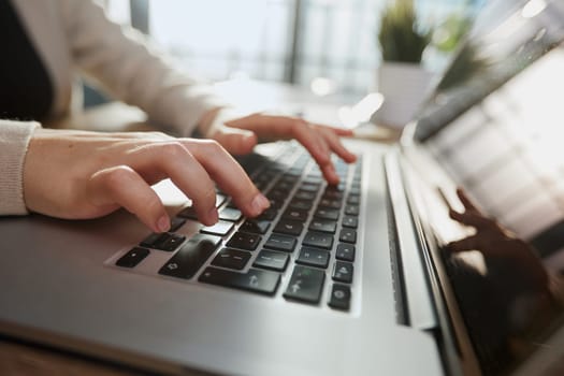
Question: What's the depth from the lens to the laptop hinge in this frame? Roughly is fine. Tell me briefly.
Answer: The depth is 23 cm.

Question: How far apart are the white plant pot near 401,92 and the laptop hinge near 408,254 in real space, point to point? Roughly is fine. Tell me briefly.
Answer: It's about 48 cm.

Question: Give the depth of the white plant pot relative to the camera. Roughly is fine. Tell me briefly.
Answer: Close to 66 cm.

